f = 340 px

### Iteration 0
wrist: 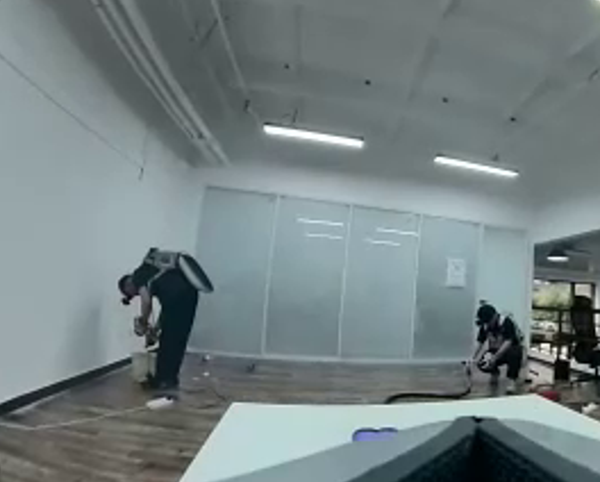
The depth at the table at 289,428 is 0.73 m.
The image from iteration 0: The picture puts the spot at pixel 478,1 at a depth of 2.45 m.
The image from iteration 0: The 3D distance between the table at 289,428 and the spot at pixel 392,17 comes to 3.36 m.

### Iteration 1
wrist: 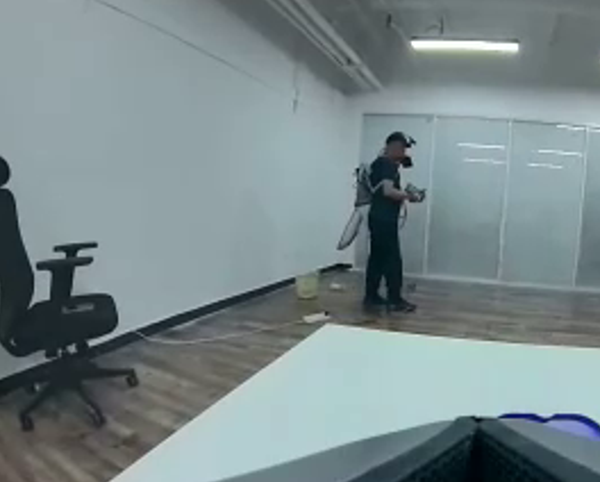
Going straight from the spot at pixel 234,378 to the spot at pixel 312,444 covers 1.75 m.
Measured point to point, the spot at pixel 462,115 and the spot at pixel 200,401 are 4.28 m apart.
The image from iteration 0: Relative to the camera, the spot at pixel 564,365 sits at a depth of 3.05 m.
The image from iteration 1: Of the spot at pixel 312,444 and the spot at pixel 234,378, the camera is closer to the spot at pixel 312,444.
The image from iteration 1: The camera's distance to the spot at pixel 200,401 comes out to 1.71 m.
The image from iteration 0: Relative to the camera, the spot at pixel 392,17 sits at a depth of 2.87 m.
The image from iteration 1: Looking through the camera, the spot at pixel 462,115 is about 4.10 m away.
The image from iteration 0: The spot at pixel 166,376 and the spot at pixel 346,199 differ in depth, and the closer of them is the spot at pixel 166,376.
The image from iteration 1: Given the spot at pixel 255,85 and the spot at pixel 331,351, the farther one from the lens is the spot at pixel 255,85.
